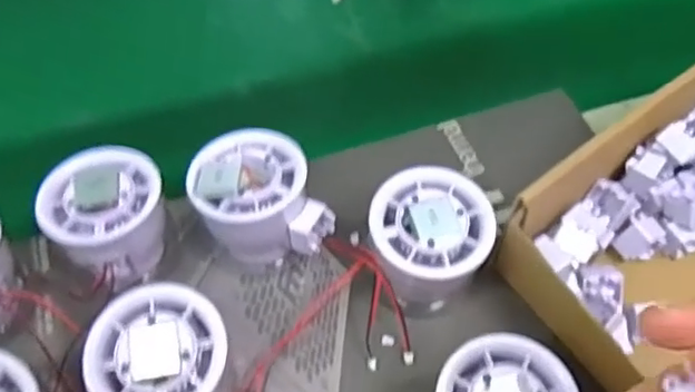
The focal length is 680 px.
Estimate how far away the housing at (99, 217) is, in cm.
35.0
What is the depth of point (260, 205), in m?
0.323
